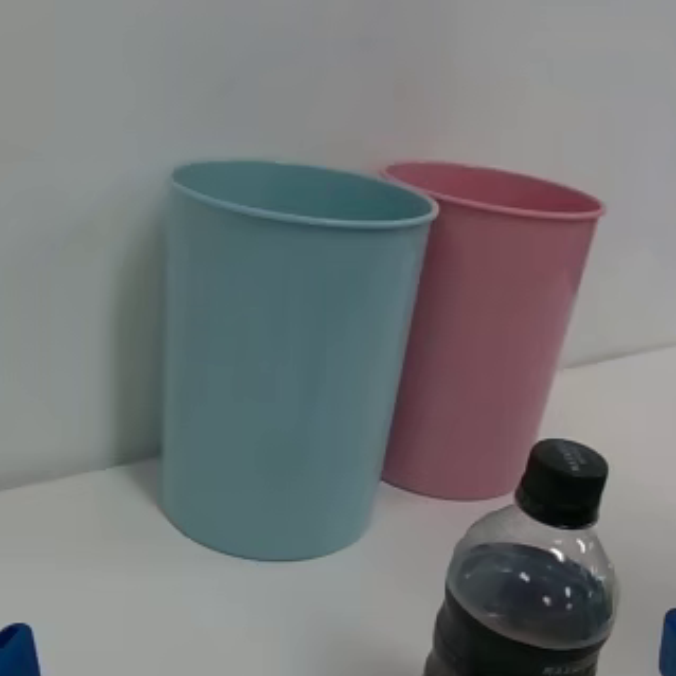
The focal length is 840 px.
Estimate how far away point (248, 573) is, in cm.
52.1
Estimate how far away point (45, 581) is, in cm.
48.7
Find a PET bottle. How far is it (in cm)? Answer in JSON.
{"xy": [509, 660], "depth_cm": 31.7}
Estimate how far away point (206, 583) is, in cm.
50.8
